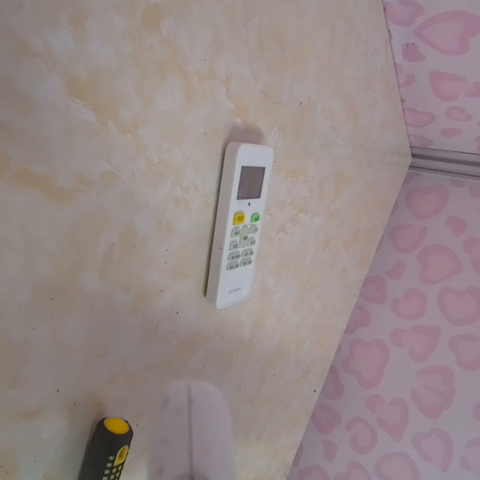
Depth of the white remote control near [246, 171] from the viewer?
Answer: The depth is 32.4 cm.
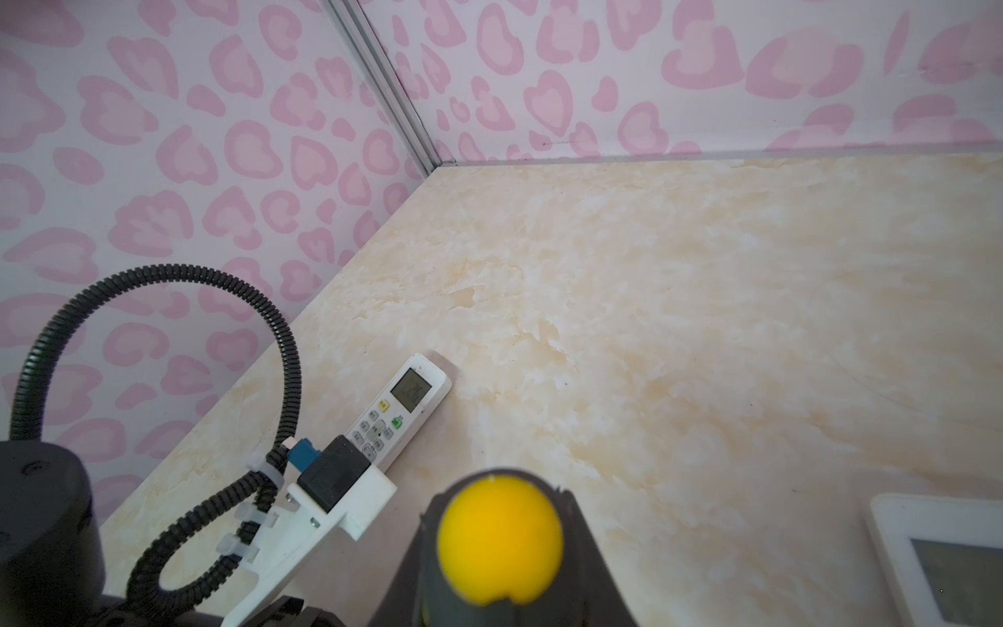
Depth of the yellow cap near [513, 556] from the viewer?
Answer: The depth is 5.9 cm.
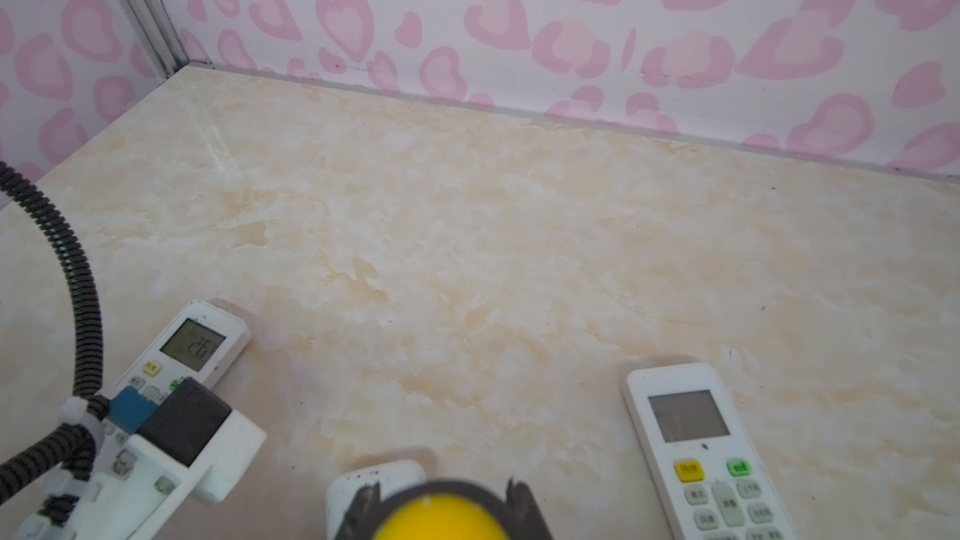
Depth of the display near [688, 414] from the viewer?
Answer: The depth is 24.3 cm.
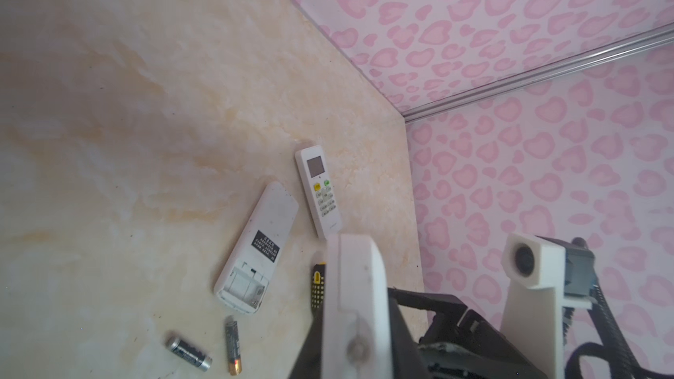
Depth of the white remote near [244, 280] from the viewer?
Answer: The depth is 27.0 cm.
